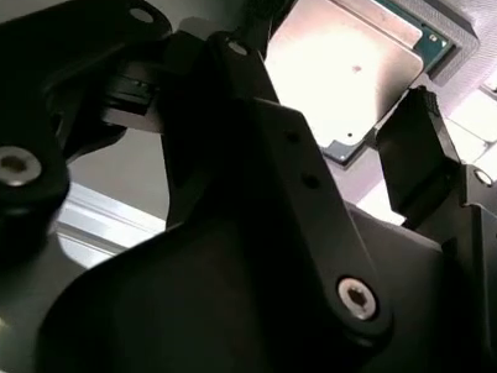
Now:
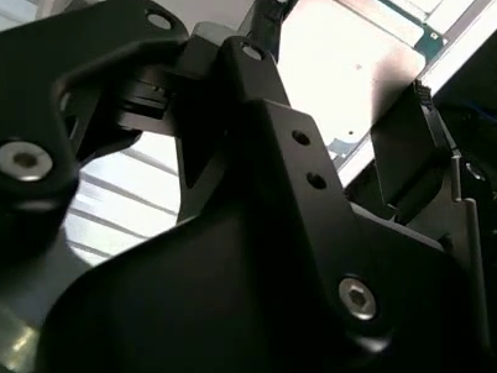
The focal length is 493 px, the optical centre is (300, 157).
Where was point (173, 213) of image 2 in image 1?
hidden
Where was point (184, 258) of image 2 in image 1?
on the gripper
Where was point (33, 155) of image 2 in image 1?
on the gripper
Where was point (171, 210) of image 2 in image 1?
hidden
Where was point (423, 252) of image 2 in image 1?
on the gripper
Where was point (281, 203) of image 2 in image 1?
on the gripper
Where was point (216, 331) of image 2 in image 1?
on the gripper
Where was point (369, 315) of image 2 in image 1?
on the gripper
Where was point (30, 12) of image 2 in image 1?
out of view
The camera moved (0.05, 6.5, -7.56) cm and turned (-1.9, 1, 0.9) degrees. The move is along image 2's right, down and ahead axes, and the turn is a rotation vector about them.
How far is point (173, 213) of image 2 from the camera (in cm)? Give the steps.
Match in image 1: hidden, so can't triangulate
Depth ≈ 37.1 cm
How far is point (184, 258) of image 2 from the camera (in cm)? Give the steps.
Match in image 1: it moves with the camera, so can't triangulate
Depth ≈ 7.0 cm
